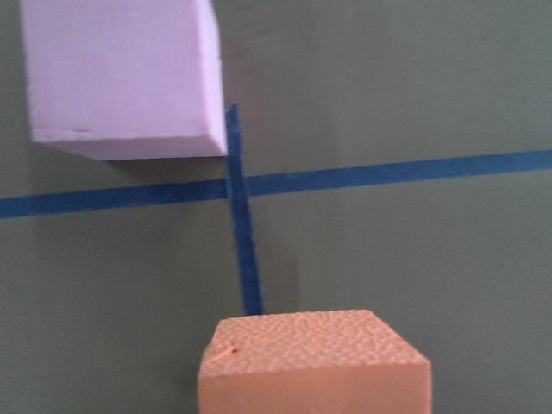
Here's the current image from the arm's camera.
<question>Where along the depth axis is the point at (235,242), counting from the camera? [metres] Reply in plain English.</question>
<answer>The camera is separated from the point at (235,242) by 0.189 metres.</answer>
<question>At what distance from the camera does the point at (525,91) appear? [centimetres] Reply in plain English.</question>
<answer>The camera is separated from the point at (525,91) by 19.2 centimetres.</answer>
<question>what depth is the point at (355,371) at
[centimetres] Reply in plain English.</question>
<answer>In this image, the depth of the point at (355,371) is roughly 10.2 centimetres.</answer>
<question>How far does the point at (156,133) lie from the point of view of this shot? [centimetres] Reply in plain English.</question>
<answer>Looking through the camera, the point at (156,133) is about 13.1 centimetres away.</answer>
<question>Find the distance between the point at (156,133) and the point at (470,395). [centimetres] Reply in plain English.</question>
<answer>distance from the point at (156,133) to the point at (470,395) is roughly 18.9 centimetres</answer>
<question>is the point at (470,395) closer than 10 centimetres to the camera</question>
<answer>Nope.</answer>
